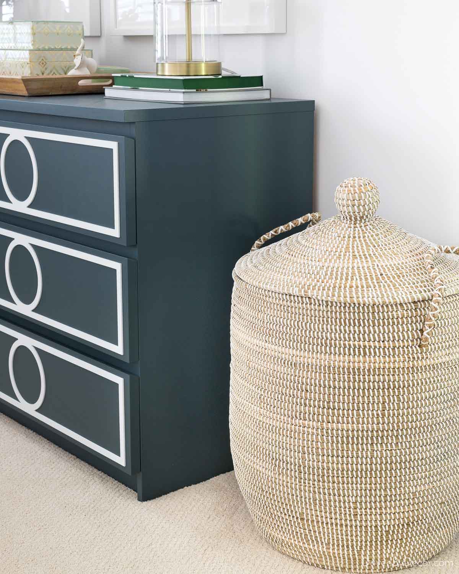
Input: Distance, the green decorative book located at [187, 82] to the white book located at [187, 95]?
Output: 0.03 m
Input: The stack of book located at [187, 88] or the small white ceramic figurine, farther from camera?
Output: the small white ceramic figurine
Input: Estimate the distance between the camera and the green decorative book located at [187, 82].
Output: 2.33 m
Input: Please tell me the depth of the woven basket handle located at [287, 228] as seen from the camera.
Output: 2.32 m
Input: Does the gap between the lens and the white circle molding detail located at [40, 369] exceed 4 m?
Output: no
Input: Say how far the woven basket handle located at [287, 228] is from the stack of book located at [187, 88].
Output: 0.35 m
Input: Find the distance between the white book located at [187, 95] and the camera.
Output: 2.32 m
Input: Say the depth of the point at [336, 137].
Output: 2.49 m
